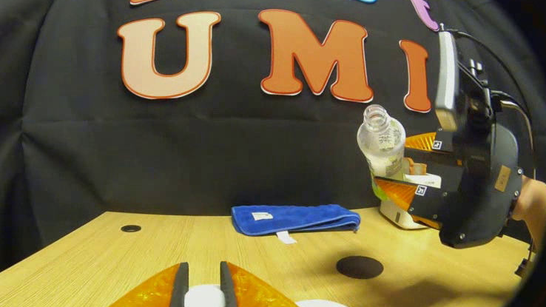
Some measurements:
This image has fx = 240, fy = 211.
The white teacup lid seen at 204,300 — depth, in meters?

about 0.092 m

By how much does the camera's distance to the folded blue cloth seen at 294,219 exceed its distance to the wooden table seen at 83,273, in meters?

about 0.392 m

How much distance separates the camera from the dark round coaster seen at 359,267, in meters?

about 0.407 m

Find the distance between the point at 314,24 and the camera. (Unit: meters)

about 0.657 m

